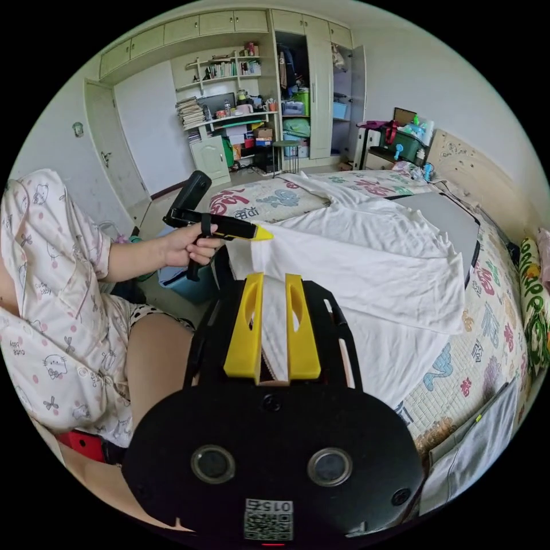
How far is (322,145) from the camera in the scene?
3622 mm

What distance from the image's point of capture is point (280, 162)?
3832 millimetres

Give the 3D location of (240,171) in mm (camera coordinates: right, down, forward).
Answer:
(-946, -3336, 4252)

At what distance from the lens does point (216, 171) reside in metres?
3.610

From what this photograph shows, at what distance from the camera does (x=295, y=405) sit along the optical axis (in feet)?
0.147

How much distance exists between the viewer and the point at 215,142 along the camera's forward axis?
3.010 m

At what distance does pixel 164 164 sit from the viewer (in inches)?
126.73

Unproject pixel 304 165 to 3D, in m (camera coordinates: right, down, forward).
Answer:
(0.967, -3.372, 4.037)

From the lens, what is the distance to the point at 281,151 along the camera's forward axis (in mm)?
3595

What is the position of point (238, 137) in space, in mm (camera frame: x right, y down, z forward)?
(-917, -3870, 3317)

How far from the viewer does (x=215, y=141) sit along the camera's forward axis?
9.818 ft

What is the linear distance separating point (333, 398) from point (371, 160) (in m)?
4.395

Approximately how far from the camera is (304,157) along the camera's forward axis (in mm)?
3928
